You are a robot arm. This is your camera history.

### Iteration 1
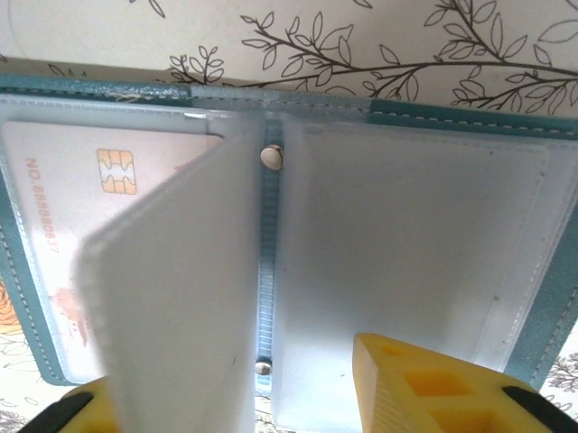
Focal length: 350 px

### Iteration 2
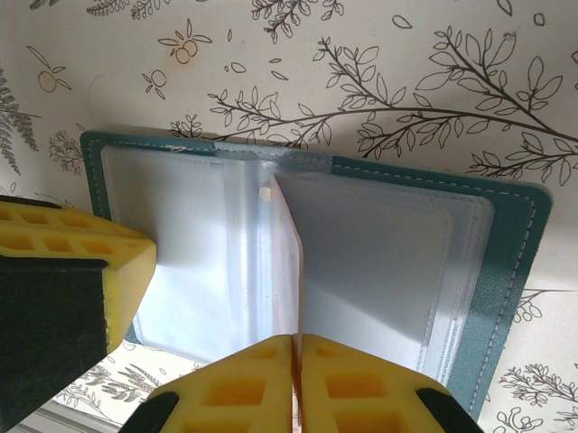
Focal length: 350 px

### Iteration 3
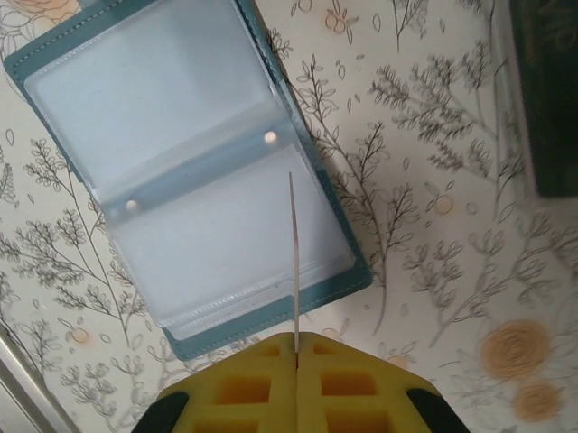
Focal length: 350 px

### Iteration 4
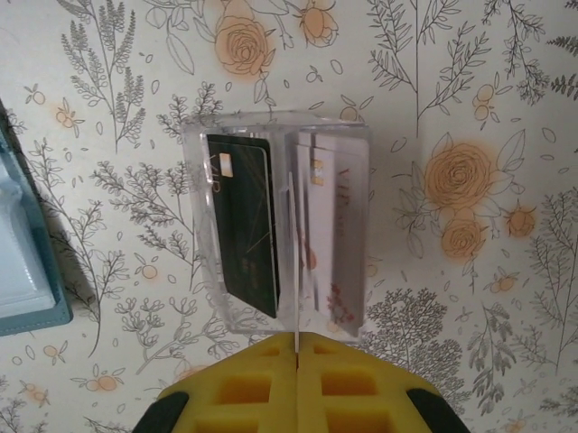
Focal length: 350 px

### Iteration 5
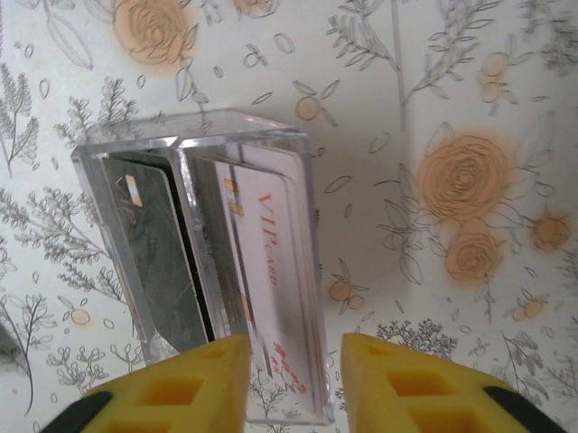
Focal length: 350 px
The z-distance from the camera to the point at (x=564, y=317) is 19 centimetres.
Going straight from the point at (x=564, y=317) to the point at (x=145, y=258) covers 22 centimetres.
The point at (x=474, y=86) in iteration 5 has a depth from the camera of 14 centimetres.
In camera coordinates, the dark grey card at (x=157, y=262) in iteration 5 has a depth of 12 centimetres.
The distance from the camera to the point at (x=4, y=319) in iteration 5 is 17 centimetres.
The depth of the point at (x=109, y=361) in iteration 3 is 20 centimetres.
